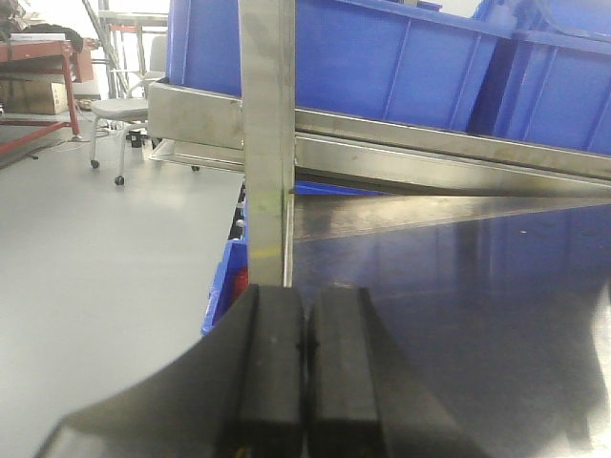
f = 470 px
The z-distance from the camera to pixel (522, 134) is 683 mm.
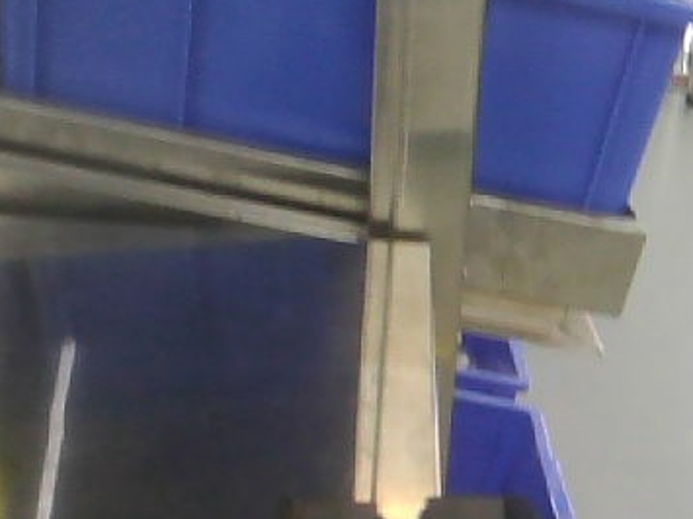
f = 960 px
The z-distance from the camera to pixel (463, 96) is 560 mm.
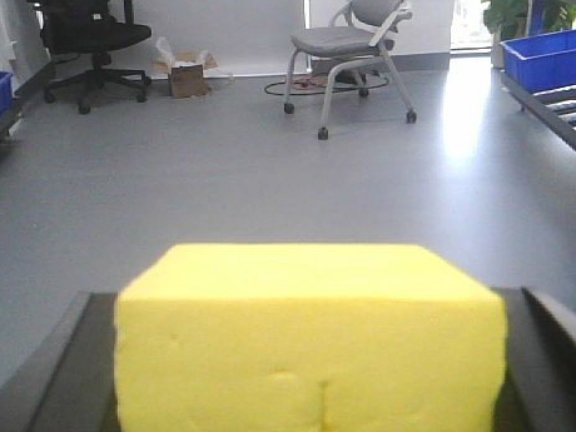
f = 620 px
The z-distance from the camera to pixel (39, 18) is 3798 mm.
